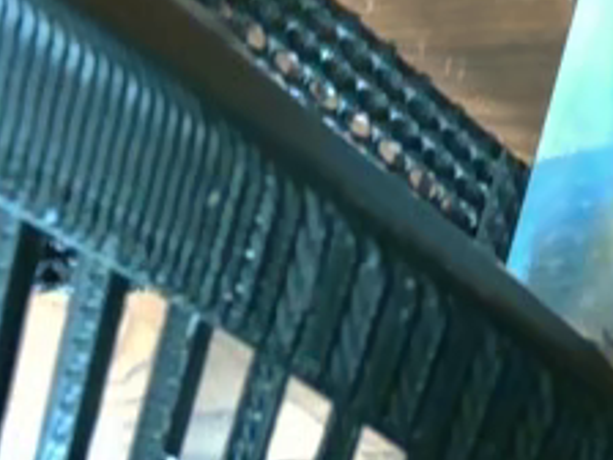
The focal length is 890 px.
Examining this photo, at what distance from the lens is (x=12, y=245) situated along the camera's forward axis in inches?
1.96

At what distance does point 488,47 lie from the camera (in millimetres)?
158

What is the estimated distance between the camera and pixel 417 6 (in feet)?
0.578

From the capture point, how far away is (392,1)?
182mm

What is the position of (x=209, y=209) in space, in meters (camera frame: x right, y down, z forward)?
(-0.004, -0.001, 0.044)

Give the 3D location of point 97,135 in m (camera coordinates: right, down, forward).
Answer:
(-0.009, -0.004, 0.043)

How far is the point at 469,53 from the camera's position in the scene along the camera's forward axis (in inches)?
6.42

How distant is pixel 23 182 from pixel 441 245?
0.067ft

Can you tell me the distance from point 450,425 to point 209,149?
0.019 m

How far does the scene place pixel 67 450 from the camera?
5.3 cm

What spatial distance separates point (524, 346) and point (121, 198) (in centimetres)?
2.2

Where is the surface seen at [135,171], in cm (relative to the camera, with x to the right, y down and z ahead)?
(-0.8, -0.3, 4.4)

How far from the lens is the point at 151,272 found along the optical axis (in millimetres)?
46

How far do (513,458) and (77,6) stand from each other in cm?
3.2

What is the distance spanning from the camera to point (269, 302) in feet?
0.151

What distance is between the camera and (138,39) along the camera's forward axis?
0.043 meters
